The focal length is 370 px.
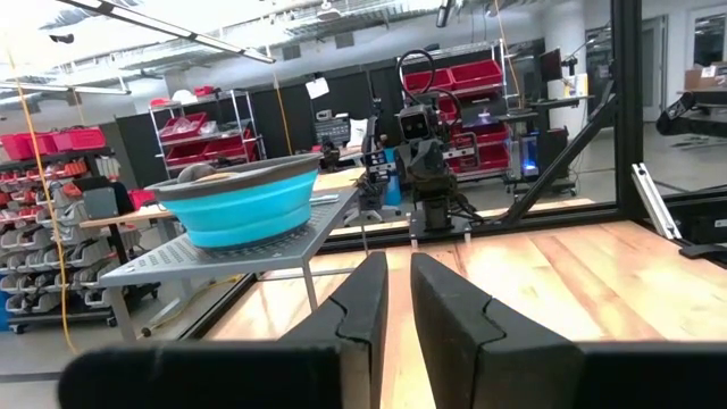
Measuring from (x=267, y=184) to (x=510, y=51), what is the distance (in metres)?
4.762

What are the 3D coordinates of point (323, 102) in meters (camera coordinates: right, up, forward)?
(-0.565, 1.368, 4.773)

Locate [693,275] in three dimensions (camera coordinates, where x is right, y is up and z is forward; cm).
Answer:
(42.8, -8.8, 47.7)

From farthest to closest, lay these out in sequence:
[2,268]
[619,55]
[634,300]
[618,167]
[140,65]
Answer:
[140,65] > [2,268] > [618,167] > [619,55] > [634,300]

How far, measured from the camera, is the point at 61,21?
374.3cm

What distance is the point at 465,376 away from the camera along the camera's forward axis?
0.064 metres

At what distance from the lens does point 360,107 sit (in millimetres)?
4710

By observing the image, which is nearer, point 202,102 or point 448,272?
point 448,272

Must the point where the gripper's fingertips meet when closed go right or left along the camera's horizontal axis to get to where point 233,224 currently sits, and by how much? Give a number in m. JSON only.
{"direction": "left", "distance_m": 0.143}

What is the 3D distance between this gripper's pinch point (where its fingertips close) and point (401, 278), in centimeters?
52.0

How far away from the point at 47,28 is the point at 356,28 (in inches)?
132.10

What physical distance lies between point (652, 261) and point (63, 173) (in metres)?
3.099

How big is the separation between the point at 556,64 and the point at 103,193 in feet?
13.116

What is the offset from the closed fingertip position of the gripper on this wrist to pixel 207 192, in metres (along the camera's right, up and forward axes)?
(-0.157, 0.034, 0.229)

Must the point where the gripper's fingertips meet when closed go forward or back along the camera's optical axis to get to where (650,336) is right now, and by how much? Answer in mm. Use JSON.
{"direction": "forward", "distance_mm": 270}

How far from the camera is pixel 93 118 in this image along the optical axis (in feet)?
15.995

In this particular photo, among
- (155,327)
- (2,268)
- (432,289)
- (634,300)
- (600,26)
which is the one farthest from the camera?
(600,26)

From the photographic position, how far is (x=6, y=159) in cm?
247.1

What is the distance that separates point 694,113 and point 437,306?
3.009 feet

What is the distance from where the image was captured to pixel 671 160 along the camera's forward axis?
3.782 m

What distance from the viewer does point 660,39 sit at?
429.1cm

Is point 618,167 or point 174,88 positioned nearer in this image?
point 618,167

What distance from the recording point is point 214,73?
4852 mm

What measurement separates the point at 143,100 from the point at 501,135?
468.6cm

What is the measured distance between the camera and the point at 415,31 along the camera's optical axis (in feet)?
15.058

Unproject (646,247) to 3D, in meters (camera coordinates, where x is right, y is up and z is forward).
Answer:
(0.445, -0.062, 0.578)
